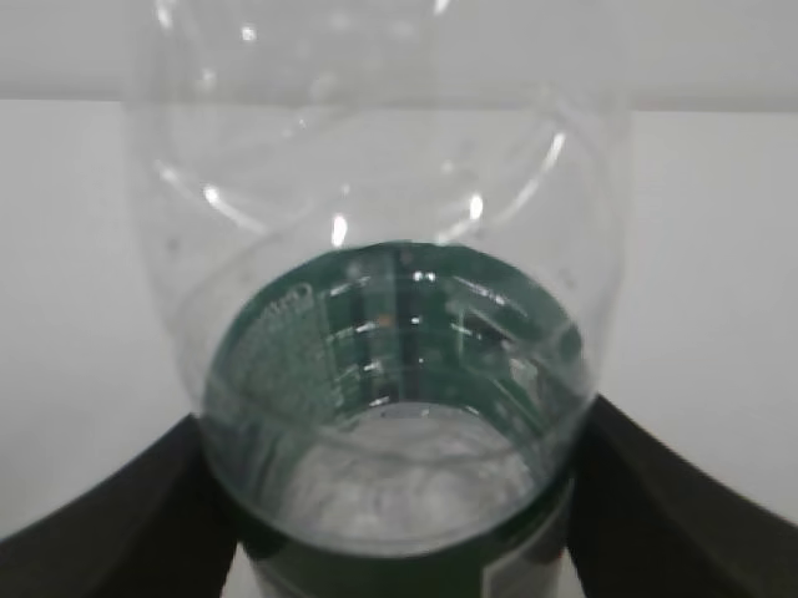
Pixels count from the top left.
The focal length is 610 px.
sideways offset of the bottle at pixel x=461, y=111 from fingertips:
4.4 centimetres right
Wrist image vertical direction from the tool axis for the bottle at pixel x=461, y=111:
Up
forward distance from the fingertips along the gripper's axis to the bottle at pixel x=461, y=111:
26.7 centimetres
